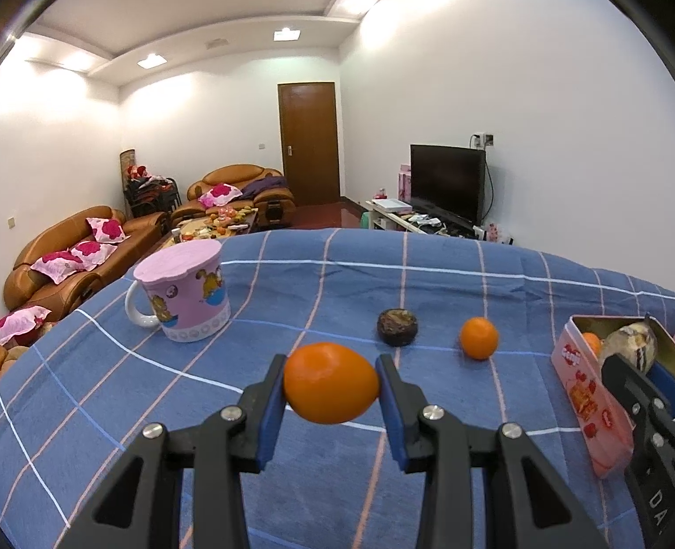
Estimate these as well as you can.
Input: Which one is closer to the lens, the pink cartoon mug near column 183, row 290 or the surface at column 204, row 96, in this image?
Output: pink cartoon mug near column 183, row 290
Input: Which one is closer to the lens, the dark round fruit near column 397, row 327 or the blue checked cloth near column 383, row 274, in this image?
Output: dark round fruit
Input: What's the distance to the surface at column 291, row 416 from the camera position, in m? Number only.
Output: 0.169
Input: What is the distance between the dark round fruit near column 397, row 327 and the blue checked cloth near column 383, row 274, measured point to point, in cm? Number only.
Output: 7.2
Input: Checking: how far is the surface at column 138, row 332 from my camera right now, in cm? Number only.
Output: 25.2
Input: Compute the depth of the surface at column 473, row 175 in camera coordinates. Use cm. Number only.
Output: 131.3
